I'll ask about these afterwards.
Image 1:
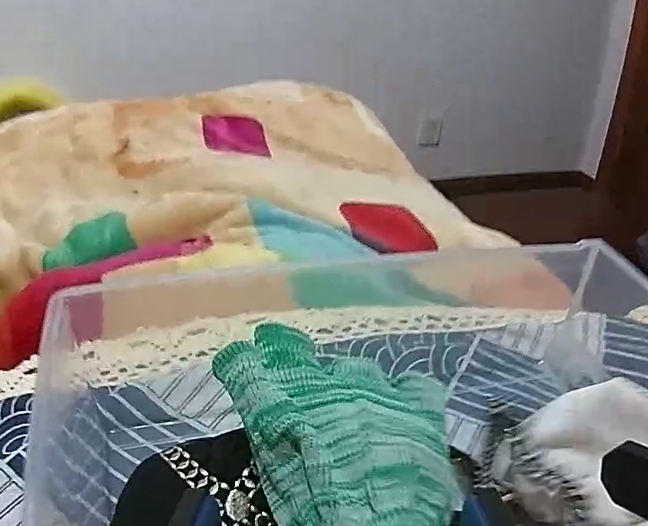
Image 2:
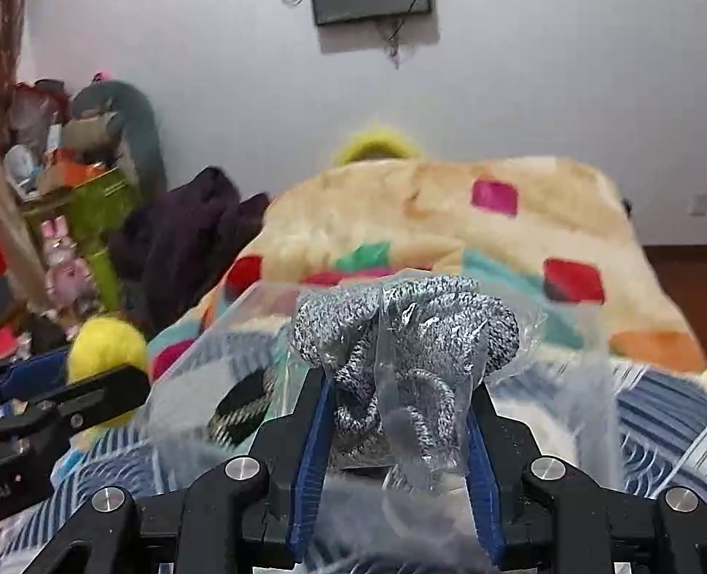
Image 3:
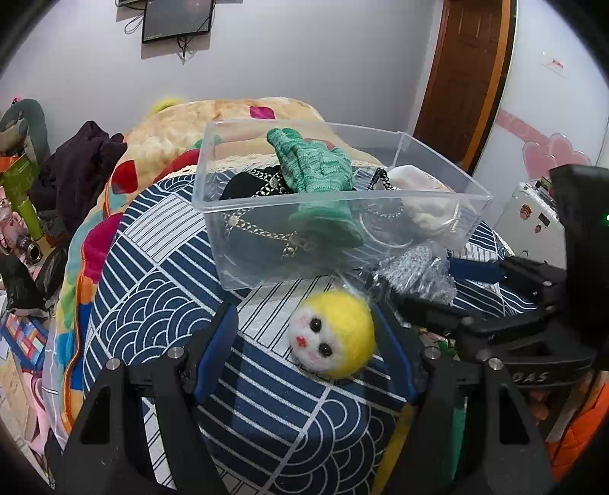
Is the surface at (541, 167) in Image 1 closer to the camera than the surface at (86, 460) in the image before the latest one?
no
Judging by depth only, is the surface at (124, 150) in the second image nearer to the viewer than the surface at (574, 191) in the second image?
no
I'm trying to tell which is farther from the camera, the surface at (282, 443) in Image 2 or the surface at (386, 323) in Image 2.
surface at (386, 323) in Image 2
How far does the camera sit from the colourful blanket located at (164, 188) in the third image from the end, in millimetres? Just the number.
567
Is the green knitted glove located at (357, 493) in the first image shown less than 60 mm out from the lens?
no
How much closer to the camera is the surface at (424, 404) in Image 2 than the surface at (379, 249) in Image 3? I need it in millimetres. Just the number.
60
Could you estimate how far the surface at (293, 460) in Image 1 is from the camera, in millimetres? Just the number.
145
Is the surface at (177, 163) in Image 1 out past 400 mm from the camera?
yes
